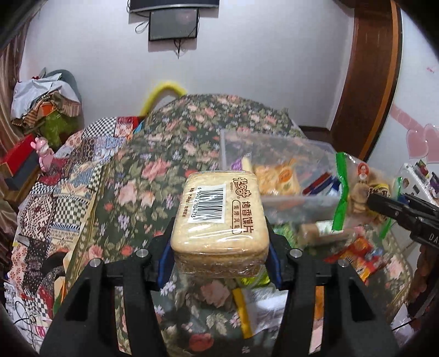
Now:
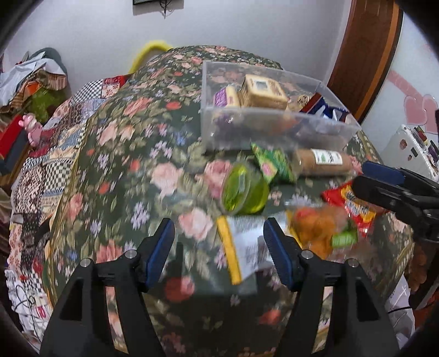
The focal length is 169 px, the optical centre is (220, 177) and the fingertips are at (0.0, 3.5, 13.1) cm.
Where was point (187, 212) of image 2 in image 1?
[207, 283]
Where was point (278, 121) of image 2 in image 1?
[290, 201]
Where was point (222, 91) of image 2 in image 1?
[238, 164]
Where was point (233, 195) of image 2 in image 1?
[247, 276]
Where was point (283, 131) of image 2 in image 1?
[293, 205]
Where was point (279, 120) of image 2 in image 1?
[290, 201]
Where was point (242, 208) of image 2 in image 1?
[255, 285]
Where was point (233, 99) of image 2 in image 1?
[248, 173]
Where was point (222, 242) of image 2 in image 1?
[237, 308]
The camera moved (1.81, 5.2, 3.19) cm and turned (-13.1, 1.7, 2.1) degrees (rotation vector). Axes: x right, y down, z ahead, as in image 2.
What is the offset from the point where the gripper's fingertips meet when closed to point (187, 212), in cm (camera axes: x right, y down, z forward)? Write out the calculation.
Same point in image 1: (207, 283)
Lens distortion: too large to triangulate
Depth ≈ 17.3 cm
Right of the camera ≈ -3.5 cm
Down from the camera ≈ 3.7 cm
From the fingertips = (right, down, depth) − fingertips = (-3.5, 3.7, 17.3) − (0.0, 3.5, 13.1) = (-3.5, 0.2, 4.2) cm
Would the fingertips close on that exact spot? no
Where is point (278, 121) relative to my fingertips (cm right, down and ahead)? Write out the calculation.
Same point in image 1: (290, 201)
Lens distortion: too large to triangulate
Depth ≈ 18.8 cm
Right of the camera ≈ 7.1 cm
Down from the camera ≈ -6.8 cm
From the fingertips = (right, down, depth) − fingertips = (7.1, -6.8, 18.8) − (0.0, 3.5, 13.1) = (7.1, -10.3, 5.7) cm
Would the fingertips close on that exact spot? no
